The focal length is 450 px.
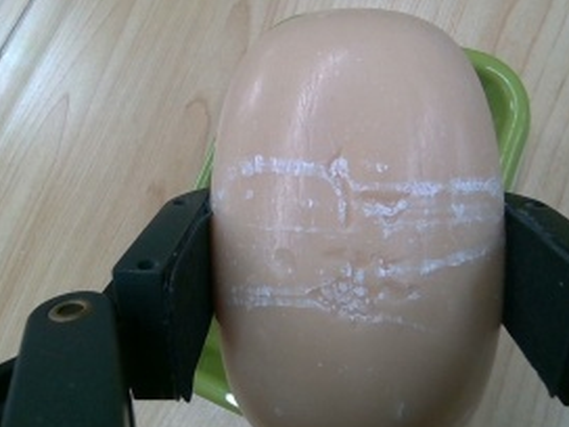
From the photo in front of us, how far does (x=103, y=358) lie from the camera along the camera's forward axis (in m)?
0.060

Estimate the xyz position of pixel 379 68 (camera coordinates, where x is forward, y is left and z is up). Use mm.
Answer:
(79, -17, 26)

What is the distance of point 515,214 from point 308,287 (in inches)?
1.64

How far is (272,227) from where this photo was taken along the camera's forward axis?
0.079 metres

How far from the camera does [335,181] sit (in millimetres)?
77

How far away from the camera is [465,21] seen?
0.182 meters

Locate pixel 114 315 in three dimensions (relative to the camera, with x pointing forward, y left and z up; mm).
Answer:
(70, 26, -15)

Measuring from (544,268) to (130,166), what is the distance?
170mm

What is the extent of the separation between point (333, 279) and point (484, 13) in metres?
0.157

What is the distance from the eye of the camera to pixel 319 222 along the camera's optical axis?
7.7 cm

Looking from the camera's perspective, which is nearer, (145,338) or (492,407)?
(145,338)

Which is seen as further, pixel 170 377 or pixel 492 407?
pixel 492 407

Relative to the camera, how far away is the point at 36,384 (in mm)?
57

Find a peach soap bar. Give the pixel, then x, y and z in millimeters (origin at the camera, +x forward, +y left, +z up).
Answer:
[356,225], at (76, -12, -2)

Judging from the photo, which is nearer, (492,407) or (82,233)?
(492,407)

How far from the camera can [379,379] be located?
0.076 m

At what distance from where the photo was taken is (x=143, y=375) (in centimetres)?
7.3
